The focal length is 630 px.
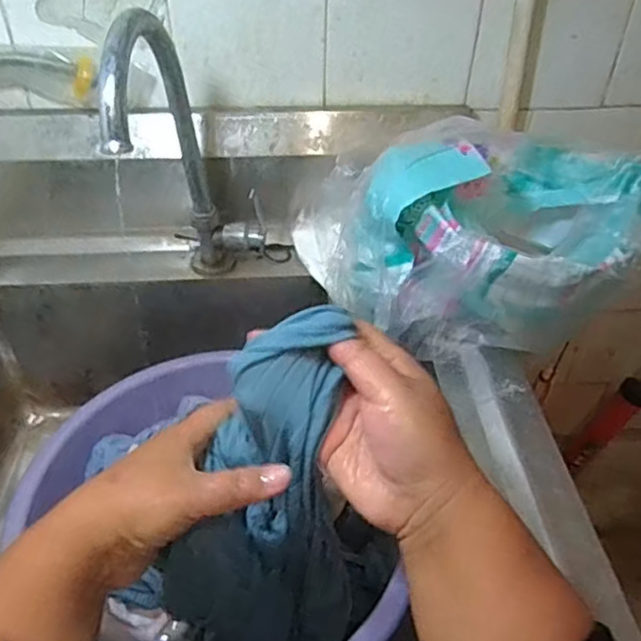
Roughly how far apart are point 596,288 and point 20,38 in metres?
0.579

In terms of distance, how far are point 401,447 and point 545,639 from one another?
0.108 metres

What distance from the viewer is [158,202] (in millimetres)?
673

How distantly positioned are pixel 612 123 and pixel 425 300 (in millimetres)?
359

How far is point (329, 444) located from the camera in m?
0.369

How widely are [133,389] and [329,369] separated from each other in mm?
311

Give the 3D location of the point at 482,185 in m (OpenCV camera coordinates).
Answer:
(0.156, -0.130, 0.601)

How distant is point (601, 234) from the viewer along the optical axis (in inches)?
21.09

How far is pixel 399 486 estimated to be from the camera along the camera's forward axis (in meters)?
0.335

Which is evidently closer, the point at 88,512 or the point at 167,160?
the point at 88,512

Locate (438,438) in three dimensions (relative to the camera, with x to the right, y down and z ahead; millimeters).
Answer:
(62, 62, 331)

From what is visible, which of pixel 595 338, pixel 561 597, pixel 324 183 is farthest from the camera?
pixel 595 338

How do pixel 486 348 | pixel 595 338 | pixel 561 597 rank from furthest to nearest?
pixel 595 338 → pixel 486 348 → pixel 561 597

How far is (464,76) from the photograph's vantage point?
0.652m

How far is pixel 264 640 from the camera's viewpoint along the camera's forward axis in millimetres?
460

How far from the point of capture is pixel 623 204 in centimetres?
52.1

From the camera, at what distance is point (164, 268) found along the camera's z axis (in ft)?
2.170

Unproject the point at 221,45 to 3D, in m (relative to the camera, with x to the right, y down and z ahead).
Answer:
(-0.098, -0.272, 0.611)

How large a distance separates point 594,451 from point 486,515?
73.7cm

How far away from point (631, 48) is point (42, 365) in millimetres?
724

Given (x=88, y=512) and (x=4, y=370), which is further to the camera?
(x=4, y=370)

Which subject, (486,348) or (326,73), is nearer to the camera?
(486,348)

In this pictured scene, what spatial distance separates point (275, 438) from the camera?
1.215 ft
